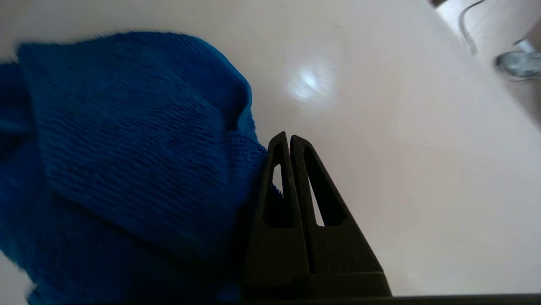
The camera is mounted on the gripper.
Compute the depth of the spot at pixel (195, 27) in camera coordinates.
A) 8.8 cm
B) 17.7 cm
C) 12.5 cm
B)
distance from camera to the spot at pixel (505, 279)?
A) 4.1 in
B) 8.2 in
B)
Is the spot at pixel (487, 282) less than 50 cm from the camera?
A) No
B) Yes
B)
